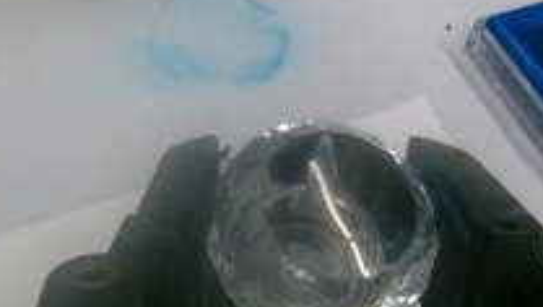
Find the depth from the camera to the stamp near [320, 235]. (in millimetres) ~87 millimetres
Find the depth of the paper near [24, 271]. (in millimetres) ~149 millimetres
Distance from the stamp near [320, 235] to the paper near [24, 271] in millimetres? ~98 millimetres
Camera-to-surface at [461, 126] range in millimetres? ~185 millimetres
